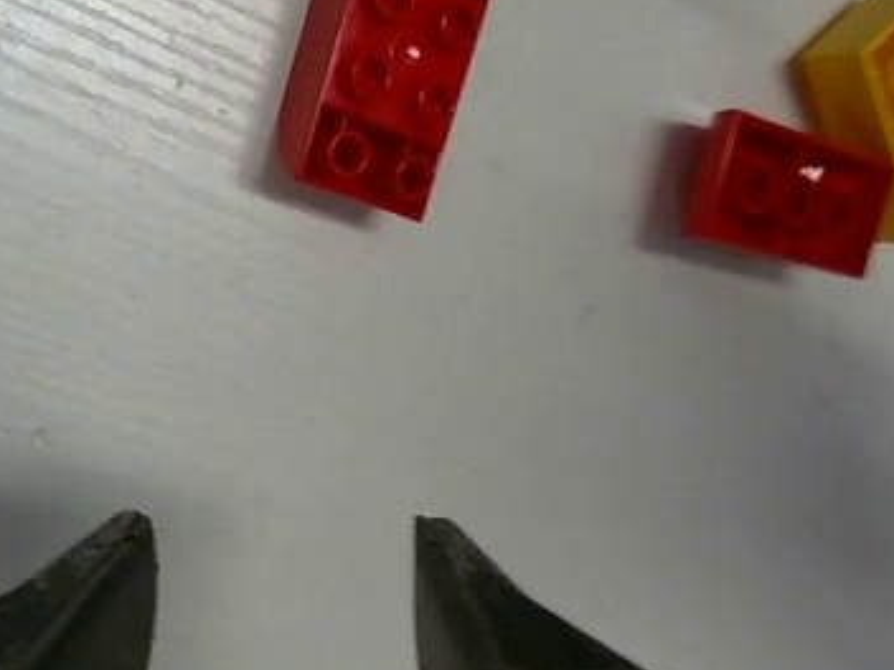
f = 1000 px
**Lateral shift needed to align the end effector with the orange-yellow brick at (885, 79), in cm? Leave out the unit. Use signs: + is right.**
15.5

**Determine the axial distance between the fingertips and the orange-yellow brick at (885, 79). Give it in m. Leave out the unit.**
0.156

